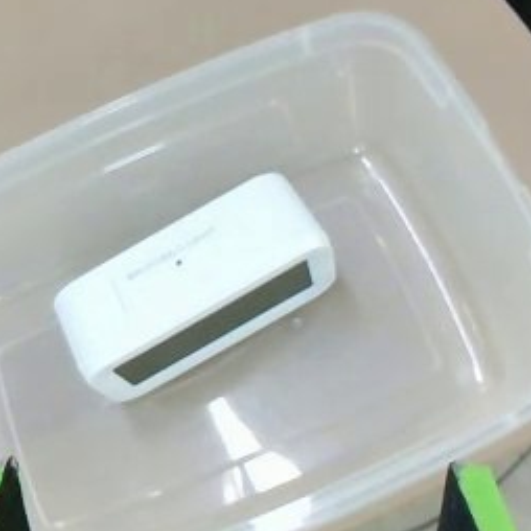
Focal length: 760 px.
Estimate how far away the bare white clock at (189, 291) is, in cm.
35.8
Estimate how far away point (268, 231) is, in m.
0.354
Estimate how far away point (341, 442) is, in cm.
38.3
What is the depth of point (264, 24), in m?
0.484
